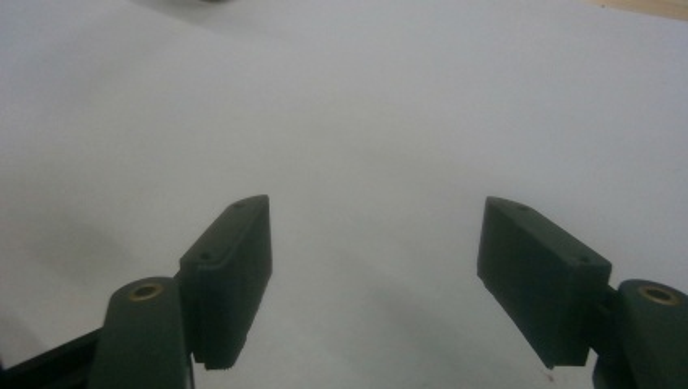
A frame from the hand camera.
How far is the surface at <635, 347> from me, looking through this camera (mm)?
53 millimetres.
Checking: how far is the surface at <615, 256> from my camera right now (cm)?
15.5 centimetres.
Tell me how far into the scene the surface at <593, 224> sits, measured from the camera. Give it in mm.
165 millimetres.
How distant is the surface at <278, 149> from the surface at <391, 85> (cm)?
8.8 centimetres.
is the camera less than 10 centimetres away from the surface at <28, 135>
No.
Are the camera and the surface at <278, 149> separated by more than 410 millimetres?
No.
